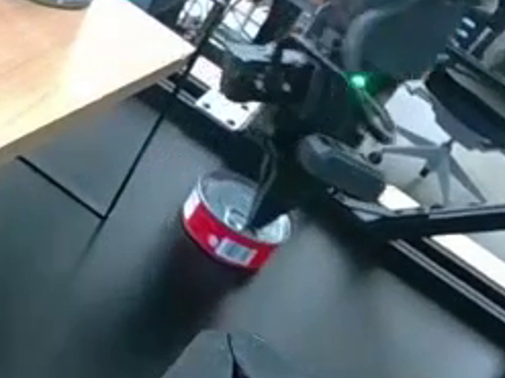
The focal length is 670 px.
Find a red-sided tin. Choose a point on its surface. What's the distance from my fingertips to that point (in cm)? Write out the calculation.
Where the fingertips would meet: at (233, 365), depth ≈ 11.0 cm
Red-sided tin: at (219, 203), depth ≈ 53.3 cm
Ahead = object depth - fingertip depth = 53.3 - 11.0 = 42.3 cm
Right of the fingertips ≈ 2.8 cm
Down from the fingertips ≈ -5.6 cm
Total distance = sqrt(ahead^2 + right^2 + down^2) = sqrt(42.3^2 + 2.8^2 + (-5.6)^2) = 42.8 cm
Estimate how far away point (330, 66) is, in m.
0.444
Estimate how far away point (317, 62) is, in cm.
44.6
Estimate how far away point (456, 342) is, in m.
0.617
